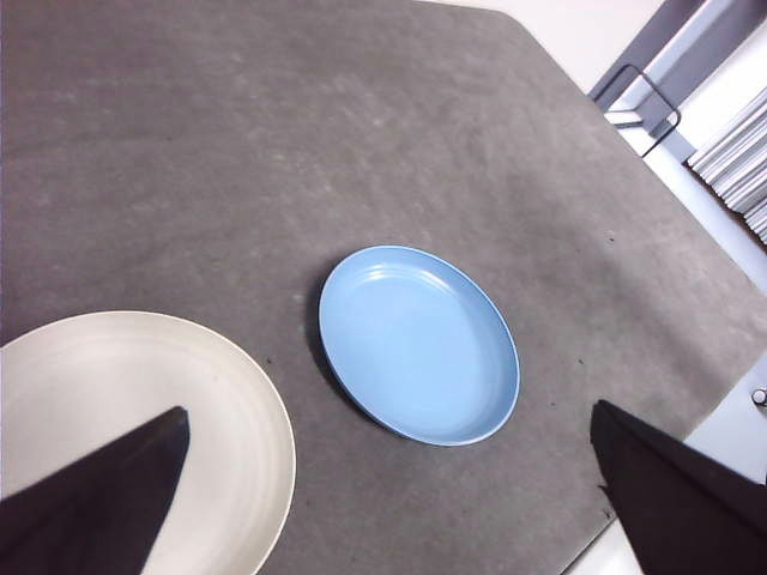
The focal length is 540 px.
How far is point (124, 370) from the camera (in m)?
0.38
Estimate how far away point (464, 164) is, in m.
0.72
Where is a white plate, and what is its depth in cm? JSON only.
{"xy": [86, 377], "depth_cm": 36.3}
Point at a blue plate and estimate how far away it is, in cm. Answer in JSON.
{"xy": [420, 346], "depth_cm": 49.8}
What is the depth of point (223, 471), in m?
0.37
